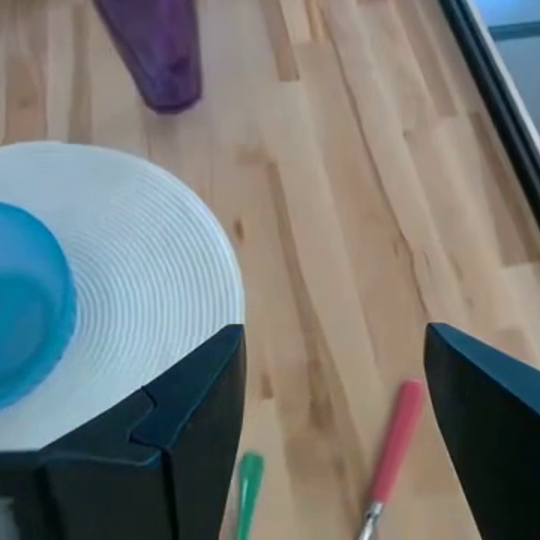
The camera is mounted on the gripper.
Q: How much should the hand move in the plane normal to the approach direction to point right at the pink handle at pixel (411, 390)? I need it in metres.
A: right 0.078 meters, then down 0.175 meters
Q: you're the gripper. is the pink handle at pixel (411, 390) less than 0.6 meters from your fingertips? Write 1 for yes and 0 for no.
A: 1
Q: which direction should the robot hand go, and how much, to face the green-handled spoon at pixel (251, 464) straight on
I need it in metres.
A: left 0.049 meters, then down 0.215 meters
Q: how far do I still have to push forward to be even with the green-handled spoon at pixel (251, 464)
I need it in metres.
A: 0.200 meters
